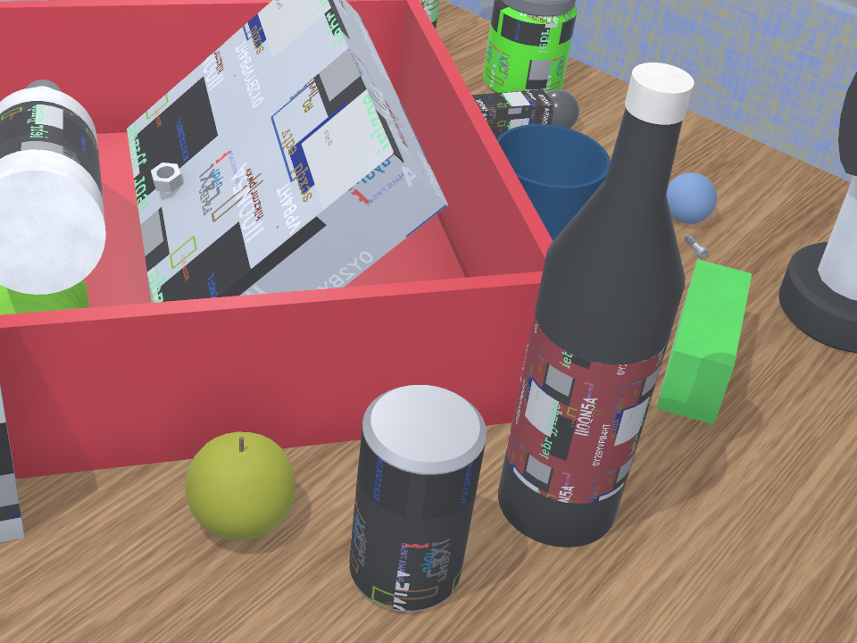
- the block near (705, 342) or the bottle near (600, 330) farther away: block
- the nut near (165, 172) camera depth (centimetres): 88.0
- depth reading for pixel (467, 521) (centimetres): 67.4
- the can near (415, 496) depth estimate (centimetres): 63.7
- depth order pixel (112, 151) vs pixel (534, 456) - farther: pixel (112, 151)
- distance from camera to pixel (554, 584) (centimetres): 72.9
